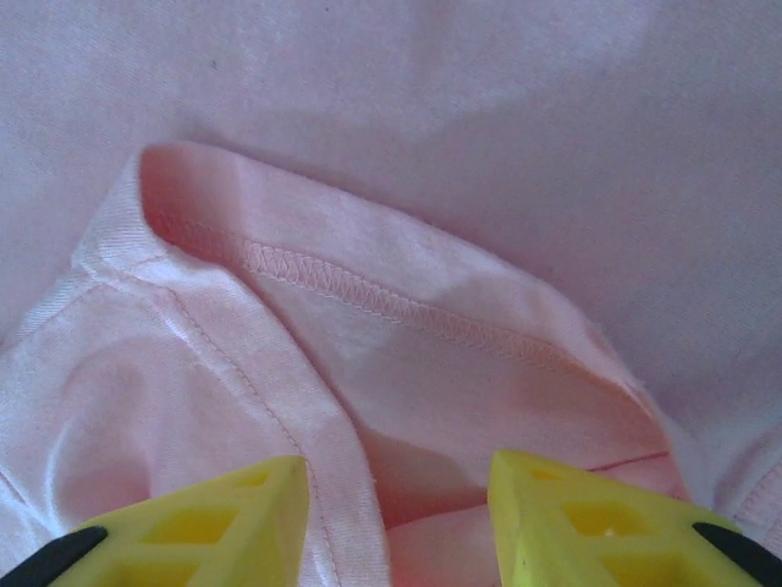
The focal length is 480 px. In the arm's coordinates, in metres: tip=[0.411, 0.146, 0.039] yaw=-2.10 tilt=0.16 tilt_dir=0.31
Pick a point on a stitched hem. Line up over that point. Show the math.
Stitched hem: at (367, 294)
Going straight down, the gripper lands at: (407, 410)
Error right in the picture ≈ -0.009 m
Error up in the picture ≈ 0.029 m
Picture right, in the arm's axes = (cos(yaw), sin(yaw)) = (cos(-2.10), sin(-2.10)) = (-0.505, -0.863)
Picture up, in the arm's axes = (-sin(yaw), cos(yaw)) = (0.863, -0.505)
Move = error right × picture right + error up × picture up = -0.009 × (-0.505, -0.863) + 0.029 × (0.863, -0.505) = (0.030, -0.007) m
Goal = tip + move = (0.411, 0.146) + (0.030, -0.007) = (0.441, 0.139) m
Length of the move = √(0.030² + (-0.007)²) = 0.031 m
Lined up before moving (within 0.02 m)? 0.031 ≥ 0.02, so no
